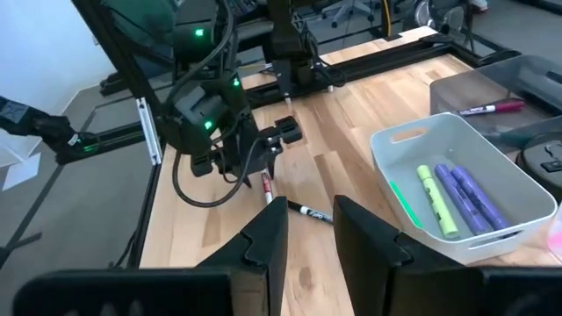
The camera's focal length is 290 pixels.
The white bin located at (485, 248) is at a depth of 31.2 cm.
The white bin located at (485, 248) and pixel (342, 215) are 31.2 cm apart.
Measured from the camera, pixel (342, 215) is 9.0 cm away.
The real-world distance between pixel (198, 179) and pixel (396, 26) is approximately 248.4 cm.
